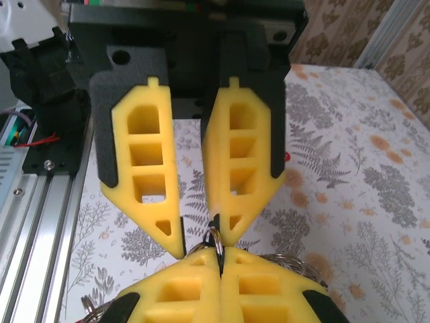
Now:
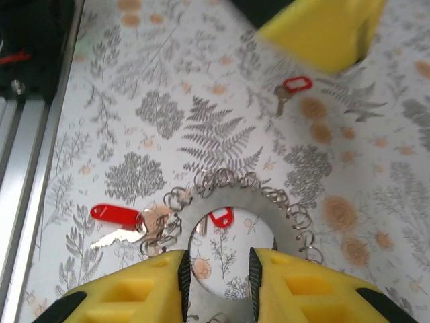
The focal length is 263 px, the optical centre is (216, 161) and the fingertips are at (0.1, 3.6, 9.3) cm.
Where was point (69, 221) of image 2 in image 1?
[91, 282]
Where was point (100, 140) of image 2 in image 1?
[117, 209]
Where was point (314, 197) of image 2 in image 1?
[296, 254]
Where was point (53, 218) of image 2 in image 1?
[77, 280]
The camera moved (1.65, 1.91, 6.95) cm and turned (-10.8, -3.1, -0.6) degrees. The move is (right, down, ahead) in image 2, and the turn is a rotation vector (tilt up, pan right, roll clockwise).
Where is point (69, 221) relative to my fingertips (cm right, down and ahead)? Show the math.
Same point in image 1: (91, 282)
Lens distortion: small
Corrected for the turn = (91, 282) rotated by (10.8, 3.1, 0.6) degrees = (114, 223)
Disparity in x = 114 − 69 = 45 px
Pixels from centre = 114 − 216 = -102 px
Depth = (focal length × move right − pixels from centre × move ahead) / disparity = (263 × 1.65 − (-102) × 6.95) / 45 = (433.95 − (-708.9)) / 45 = 1142.85 / 45 = 25.4 cm
Right of the camera ≈ -14.4 cm
Down from the camera ≈ 5.8 cm
Offset = (right, down, depth) − fingertips = (-14.4, 5.8, 25.4) − (0.1, 3.6, 9.3) = (-14.5, 2.2, 16.1) cm
Between the fingers? no
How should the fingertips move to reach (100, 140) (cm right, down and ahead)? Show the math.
Same point in image 1: (117, 209)
Lens distortion: small
Corrected for the turn = (117, 209) rotated by (10.8, 3.1, 0.6) degrees = (134, 158)
Disparity in x = 134 − 100 = 34 px
Pixels from centre = 134 − 216 = -82 px
Depth = (focal length × move right − pixels from centre × move ahead) / disparity = (263 × 1.65 − (-82) × 6.95) / 34 = (433.95 − (-569.9)) / 34 = 1003.85 / 34 = 29.5 cm
Right of the camera = (x − centre x) × depth / focal length = (100 − 216) × 29.5 / 263 = -13.0 cm
Down from the camera = (y − centre y) × depth / focal length = (140 − 161) × 29.5 / 263 = -2.4 cm
Offset = (right, down, depth) − fingertips = (-13.0, -2.4, 29.5) − (0.1, 3.6, 9.3) = (-13.1, -6.0, 20.2) cm
Between the fingers? no
